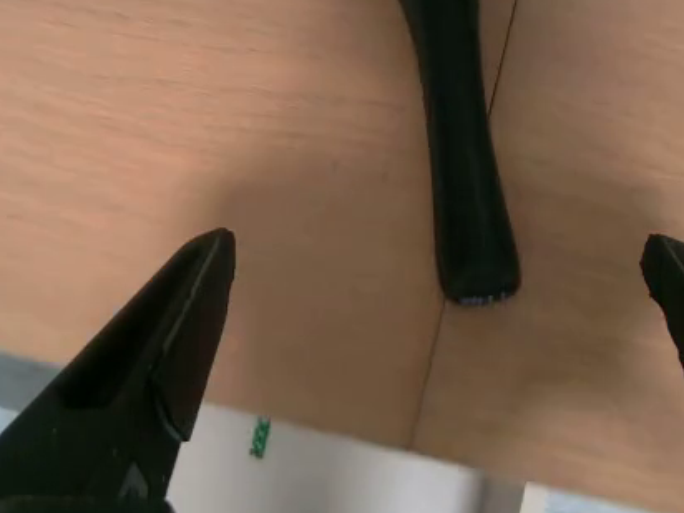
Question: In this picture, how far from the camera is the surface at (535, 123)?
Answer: 17.4 cm

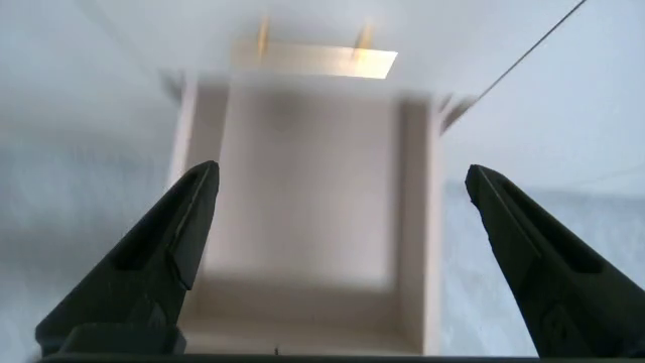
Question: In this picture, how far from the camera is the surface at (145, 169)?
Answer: 91.6 cm

